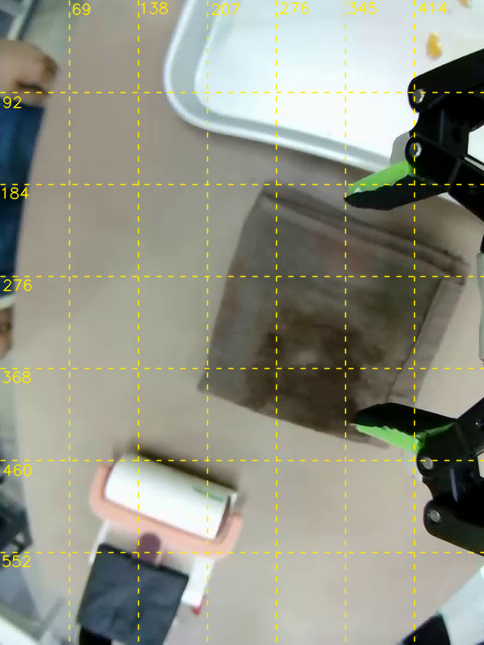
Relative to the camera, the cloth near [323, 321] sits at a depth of 0.254m.
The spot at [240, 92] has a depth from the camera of 0.229m.
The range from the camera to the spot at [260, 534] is 0.339m.
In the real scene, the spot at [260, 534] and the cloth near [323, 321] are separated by 0.239m, point to point.
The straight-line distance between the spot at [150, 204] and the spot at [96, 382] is 0.170m.
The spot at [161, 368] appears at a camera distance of 0.303m.
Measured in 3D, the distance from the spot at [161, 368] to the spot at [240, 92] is 0.226m.
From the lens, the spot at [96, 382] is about 0.321m away.
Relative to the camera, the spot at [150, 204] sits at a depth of 0.266m.
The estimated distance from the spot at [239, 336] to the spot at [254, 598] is 0.360m.
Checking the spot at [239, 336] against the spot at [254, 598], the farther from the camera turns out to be the spot at [254, 598].
